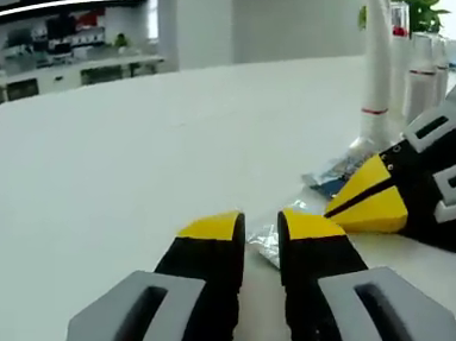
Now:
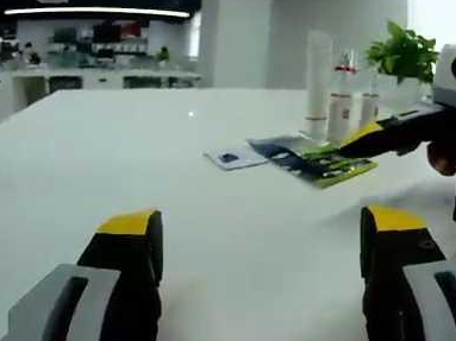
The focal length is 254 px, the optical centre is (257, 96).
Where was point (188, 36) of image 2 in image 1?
[146, 18]
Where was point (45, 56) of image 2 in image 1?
[4, 62]
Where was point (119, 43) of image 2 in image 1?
[76, 35]
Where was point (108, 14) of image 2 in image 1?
[62, 8]
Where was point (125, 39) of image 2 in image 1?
[81, 31]
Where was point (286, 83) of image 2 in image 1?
[254, 56]
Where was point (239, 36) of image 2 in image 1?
[202, 10]
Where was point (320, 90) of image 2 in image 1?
[387, 71]
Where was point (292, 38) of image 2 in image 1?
[256, 8]
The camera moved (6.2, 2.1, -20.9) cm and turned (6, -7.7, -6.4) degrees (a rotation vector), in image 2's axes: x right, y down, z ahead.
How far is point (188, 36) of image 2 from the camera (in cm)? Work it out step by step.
Same point in image 1: (146, 18)
Lens distortion: too large to triangulate
Estimated depth ~ 518.1 cm
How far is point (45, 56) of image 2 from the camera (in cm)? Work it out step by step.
Same point in image 1: (4, 62)
Lens distortion: too large to triangulate
Estimated depth ~ 394.8 cm
